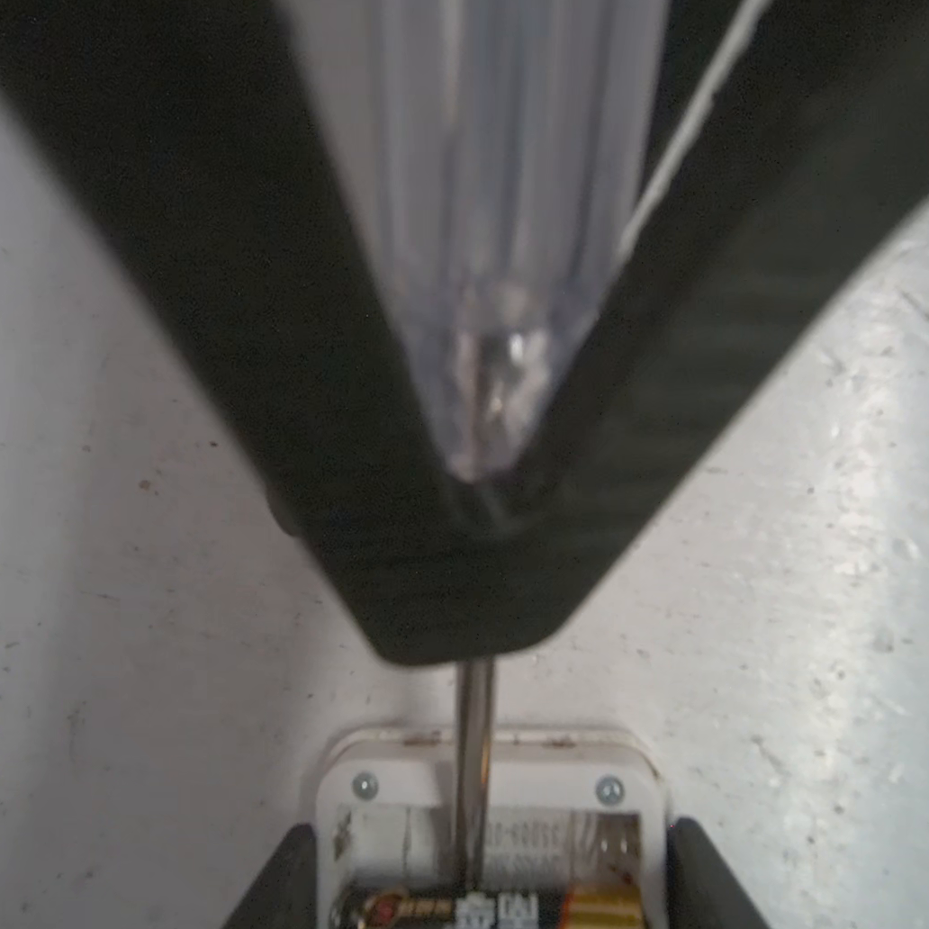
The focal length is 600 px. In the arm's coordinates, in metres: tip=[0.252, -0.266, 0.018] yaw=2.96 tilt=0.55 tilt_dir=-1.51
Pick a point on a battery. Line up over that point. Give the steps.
Battery: at (580, 928)
Where the gripper would land: (469, 856)
Gap right in the image ≈ 0.017 m
Gap up in the image ≈ -0.008 m
Image right, in the arm's axes = (cos(yaw), sin(yaw)) = (cos(2.96), sin(2.96)) = (-0.984, 0.181)
Image up, in the arm's axes = (-sin(yaw), cos(yaw)) = (-0.181, -0.984)
Move = gap right × image right + gap up × image up = 0.017 × (-0.984, 0.181) + (-0.008) × (-0.181, -0.984) = (-0.015, 0.011) m
Goal = tip + move = (0.252, -0.266) + (-0.015, 0.011) = (0.237, -0.255) m
Distance to move = √((-0.015)² + 0.011²) = 0.019 m
Lined up before the move (within 0.02 m)? 0.019 < 0.02, so yes
